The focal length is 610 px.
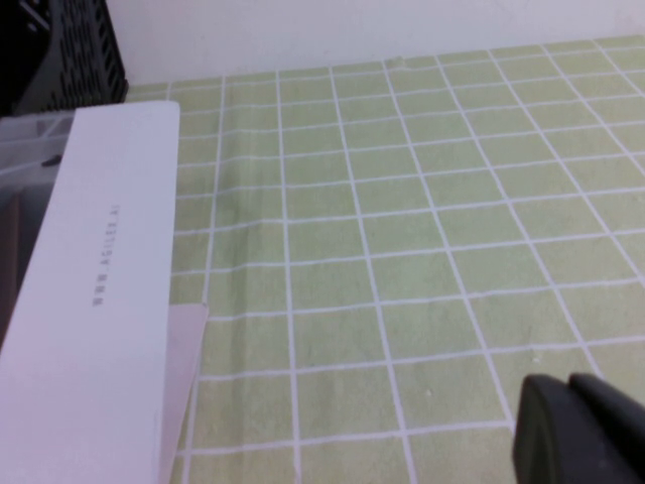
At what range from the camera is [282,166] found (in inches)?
15.09

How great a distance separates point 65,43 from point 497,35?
0.311 m

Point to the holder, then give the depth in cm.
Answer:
[82,51], 38.7 cm

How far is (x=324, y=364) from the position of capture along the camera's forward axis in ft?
0.894

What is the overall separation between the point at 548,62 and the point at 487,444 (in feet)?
1.059

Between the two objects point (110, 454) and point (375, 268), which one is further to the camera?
point (375, 268)

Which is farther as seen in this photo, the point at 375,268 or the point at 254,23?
the point at 254,23

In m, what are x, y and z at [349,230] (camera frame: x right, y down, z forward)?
(0.019, -0.010, 0.337)

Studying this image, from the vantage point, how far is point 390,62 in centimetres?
47.3

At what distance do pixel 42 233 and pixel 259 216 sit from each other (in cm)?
16.1

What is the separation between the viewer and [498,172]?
0.365 metres

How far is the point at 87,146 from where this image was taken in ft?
0.775

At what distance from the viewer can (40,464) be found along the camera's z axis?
0.468 feet

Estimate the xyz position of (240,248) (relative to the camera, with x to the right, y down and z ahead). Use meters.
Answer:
(-0.040, 0.000, 0.331)

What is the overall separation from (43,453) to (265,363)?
0.449 ft

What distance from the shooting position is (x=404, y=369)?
0.268 metres

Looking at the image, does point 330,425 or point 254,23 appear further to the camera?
point 254,23

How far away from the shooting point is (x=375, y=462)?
9.38 inches
